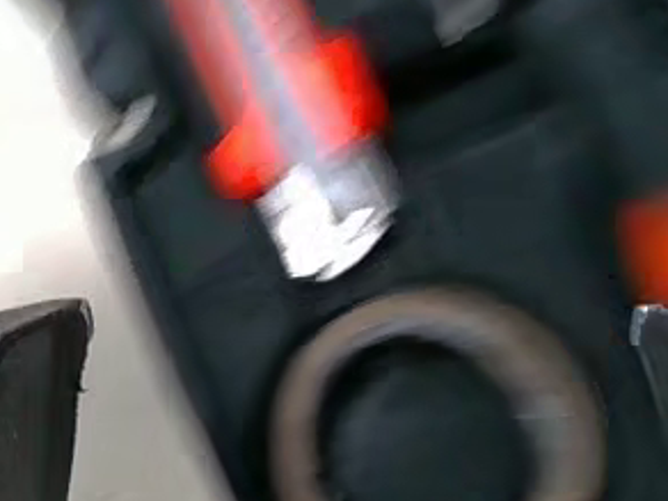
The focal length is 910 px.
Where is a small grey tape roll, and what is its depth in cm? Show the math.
Location: (435, 440)
Edge pixels: (271, 446), (605, 446)
Size in pixels = 605 - 271 = 334 px
Real size ≈ 5.0 cm
Depth = focal length × real size / size in pixels = 910 × 5.0 / 334 = 13.6 cm
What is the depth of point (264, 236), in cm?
15.1
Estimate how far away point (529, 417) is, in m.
0.138
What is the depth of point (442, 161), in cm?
15.2
